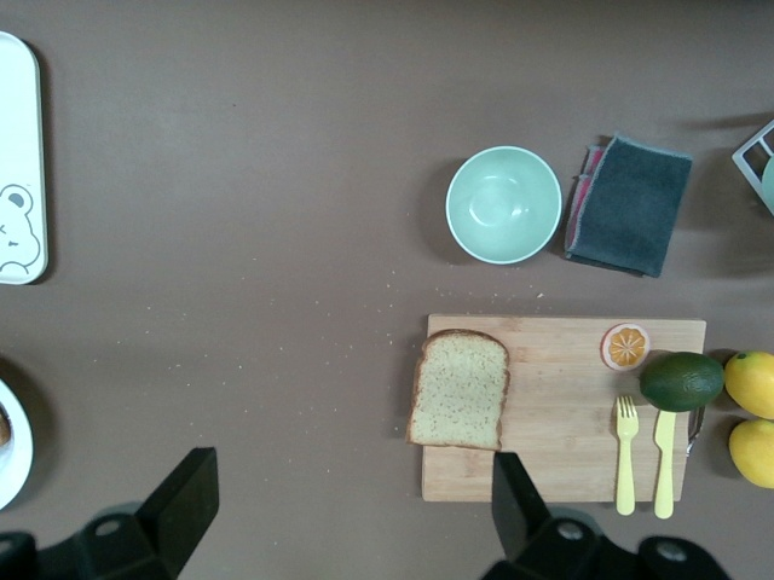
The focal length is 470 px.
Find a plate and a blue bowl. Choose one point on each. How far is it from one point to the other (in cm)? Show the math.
Plate: at (22, 196), depth ≈ 51.9 cm
Blue bowl: at (503, 198), depth ≈ 51.8 cm
Difference in the image plane ≈ 53.7 cm
Depth difference = 51.9 − 51.8 = 0.1 cm
Total distance = √(difference in the image plane² + depth difference²) = √(53.7² + 0.1²) = 53.7 cm
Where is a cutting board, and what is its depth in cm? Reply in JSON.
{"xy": [562, 389], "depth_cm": 55.9}
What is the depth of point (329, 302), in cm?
55.1
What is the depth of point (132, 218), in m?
0.529
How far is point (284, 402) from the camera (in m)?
0.572
